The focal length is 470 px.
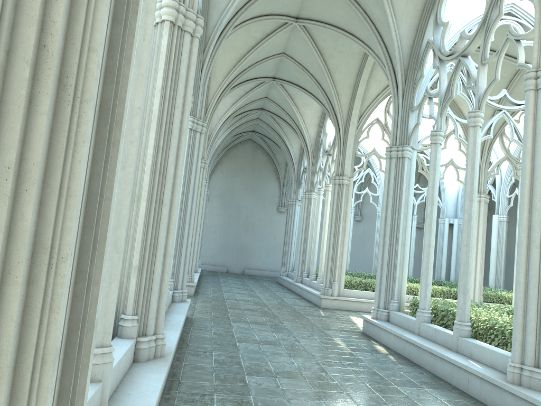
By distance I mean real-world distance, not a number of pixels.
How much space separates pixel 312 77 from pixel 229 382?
1143cm

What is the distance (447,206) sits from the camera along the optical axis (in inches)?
958

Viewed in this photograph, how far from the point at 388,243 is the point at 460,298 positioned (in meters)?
2.95

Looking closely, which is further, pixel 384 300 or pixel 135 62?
pixel 384 300

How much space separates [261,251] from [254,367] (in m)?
20.7

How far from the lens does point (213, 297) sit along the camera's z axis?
13.8 metres

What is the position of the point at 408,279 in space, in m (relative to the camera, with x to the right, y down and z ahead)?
(6.63, 3.69, 22.49)

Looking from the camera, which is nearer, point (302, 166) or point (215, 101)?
point (215, 101)

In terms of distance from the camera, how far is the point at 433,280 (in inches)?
891

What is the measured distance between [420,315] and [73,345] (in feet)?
25.1

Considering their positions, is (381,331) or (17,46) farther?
(381,331)

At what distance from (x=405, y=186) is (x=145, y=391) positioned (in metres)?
7.49

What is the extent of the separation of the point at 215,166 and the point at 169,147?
2223cm

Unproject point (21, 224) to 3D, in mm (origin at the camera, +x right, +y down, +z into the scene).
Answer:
(-588, 51, 1106)

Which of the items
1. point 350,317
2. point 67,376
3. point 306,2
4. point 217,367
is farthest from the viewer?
point 350,317

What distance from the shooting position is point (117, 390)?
369 cm

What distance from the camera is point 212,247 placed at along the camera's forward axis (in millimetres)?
26627

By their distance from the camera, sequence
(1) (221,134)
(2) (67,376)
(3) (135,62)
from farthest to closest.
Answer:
1. (1) (221,134)
2. (3) (135,62)
3. (2) (67,376)

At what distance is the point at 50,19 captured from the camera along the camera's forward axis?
1.15 metres

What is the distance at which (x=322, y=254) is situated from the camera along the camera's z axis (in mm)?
16227

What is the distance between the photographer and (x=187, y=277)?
13.7 metres

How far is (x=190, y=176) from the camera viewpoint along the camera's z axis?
9.51 metres

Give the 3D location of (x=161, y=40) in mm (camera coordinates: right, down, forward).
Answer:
(-1125, -1678, 4854)
